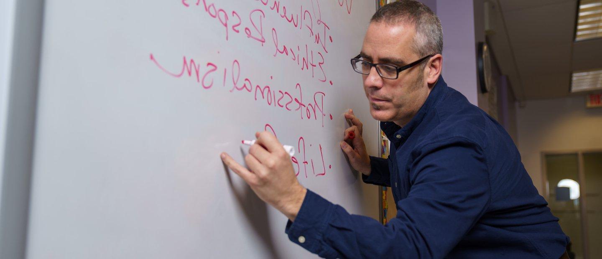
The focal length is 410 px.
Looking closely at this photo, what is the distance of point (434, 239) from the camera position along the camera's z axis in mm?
616

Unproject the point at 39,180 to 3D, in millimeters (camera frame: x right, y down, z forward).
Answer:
(-247, 48, 388)

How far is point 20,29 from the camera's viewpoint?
14.6 inches

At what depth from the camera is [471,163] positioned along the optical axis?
677mm

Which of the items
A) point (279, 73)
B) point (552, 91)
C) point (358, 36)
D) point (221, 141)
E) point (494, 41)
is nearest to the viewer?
point (221, 141)

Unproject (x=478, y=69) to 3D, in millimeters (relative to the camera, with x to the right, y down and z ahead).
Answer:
(1010, -340, 2350)

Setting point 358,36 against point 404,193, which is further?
point 358,36

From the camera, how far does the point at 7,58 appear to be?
36cm

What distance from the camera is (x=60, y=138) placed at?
0.41 meters

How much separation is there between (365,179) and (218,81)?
0.64 m

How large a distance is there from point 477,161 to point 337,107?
0.40m

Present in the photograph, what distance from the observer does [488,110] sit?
273cm

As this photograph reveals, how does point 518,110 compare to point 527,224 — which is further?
point 518,110

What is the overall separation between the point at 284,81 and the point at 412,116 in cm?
33

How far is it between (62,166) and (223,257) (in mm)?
285

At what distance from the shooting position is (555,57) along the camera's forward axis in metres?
4.23

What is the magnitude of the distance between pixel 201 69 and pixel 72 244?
28 cm

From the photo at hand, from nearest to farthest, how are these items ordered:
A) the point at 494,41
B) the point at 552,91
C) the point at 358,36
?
the point at 358,36 < the point at 494,41 < the point at 552,91

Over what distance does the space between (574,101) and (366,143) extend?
19.6ft

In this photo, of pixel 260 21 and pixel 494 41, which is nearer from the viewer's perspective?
pixel 260 21

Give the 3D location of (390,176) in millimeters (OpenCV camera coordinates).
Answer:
(234, 123, 1074)

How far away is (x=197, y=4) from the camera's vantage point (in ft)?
1.94

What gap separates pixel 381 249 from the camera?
1.91 ft
